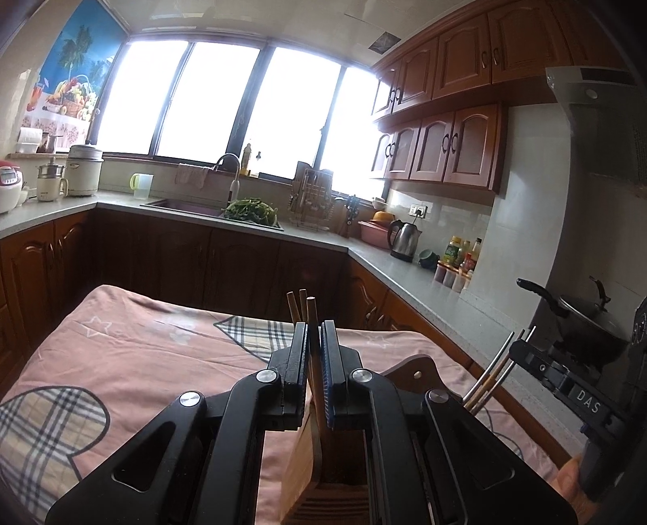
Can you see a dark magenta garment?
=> no
Find a pink cloth. Give the pixel, then the depth in inches.
=> (134, 355), 11.1 inches
Give a pixel on the wooden holder, and its distance along the optical axis in inches.
=> (409, 372), 6.3 inches
